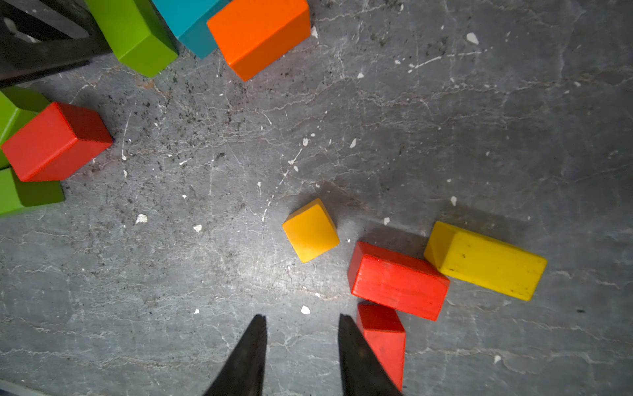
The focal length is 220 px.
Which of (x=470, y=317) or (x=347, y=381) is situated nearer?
(x=347, y=381)

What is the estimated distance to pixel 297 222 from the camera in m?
0.149

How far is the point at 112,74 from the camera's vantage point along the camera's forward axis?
0.586 ft

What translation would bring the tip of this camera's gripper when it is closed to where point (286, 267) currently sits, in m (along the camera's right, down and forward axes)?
(-0.018, 0.003, 0.090)

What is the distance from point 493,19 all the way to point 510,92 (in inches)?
1.84

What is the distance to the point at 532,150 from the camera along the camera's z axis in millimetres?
157

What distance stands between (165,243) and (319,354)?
6.36 inches

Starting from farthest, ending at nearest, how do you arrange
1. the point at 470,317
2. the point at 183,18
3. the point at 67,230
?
the point at 67,230
the point at 470,317
the point at 183,18

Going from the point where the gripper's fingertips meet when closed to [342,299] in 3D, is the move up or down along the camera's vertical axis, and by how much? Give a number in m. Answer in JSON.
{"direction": "down", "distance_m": 0.027}

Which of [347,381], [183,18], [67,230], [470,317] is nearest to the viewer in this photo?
[347,381]

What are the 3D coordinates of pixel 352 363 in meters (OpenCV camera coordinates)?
(0.014, 0.049, 0.070)

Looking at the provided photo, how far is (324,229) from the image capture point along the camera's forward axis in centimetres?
14.9

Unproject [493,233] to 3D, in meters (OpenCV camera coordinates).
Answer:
(0.141, 0.024, 0.167)

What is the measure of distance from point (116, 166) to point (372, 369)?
0.231 m

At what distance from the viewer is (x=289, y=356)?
0.195 meters

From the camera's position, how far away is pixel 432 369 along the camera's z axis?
0.185 metres

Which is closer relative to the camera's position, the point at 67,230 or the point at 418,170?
the point at 418,170

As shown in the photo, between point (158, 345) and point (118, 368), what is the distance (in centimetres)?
5.1

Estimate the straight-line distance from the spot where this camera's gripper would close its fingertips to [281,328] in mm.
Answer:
114

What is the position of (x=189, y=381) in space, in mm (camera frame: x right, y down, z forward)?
(-111, 161, 209)

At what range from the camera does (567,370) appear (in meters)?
0.174

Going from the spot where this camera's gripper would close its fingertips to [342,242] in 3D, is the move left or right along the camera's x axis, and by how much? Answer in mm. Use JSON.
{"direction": "right", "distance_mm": 28}

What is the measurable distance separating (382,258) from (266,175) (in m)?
0.104

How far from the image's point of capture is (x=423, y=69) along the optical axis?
0.157 meters

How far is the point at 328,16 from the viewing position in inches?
6.22

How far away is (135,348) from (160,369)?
30mm
